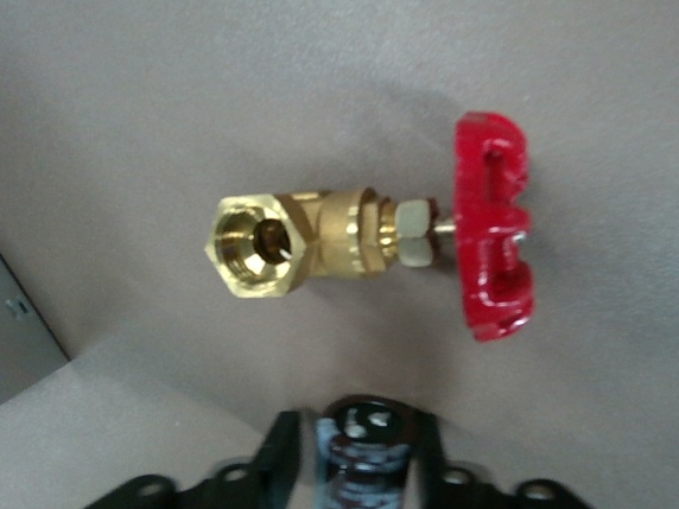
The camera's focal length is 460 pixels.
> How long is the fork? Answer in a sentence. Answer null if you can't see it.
null
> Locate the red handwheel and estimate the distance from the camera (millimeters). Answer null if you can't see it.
[493, 228], 88 millimetres
